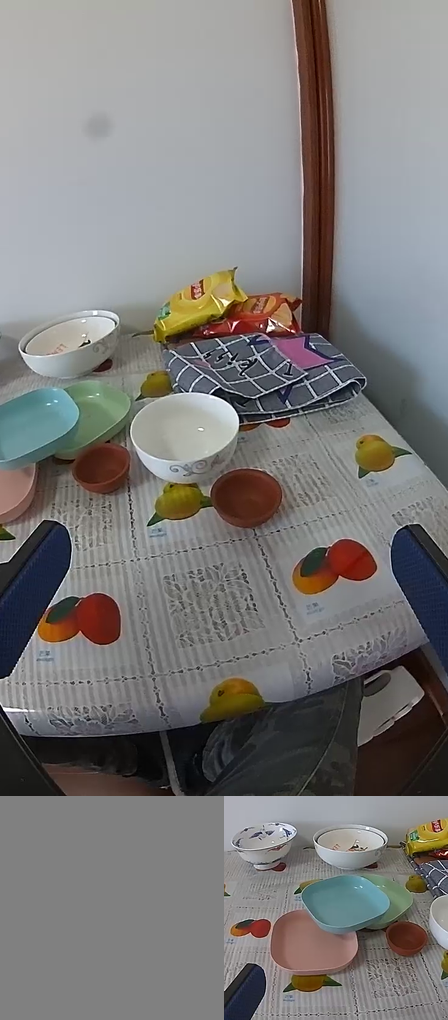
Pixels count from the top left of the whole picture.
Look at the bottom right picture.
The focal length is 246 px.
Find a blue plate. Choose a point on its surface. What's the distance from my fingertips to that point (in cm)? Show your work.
Where the fingertips would meet: at (368, 960), depth ≈ 13.1 cm
Blue plate: at (344, 900), depth ≈ 46.5 cm
Forward = object depth − fingertip depth = 46.5 − 13.1 = 33.4 cm
Right of the fingertips ≈ -4.6 cm
Down from the fingertips ≈ -2.7 cm
Total distance = √(forward² + right² + down²) = √(33.4² + (-4.6)² + (-2.7)²) = 33.8 cm
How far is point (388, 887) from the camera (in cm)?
54.4
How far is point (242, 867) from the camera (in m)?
0.61
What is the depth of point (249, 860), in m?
0.56
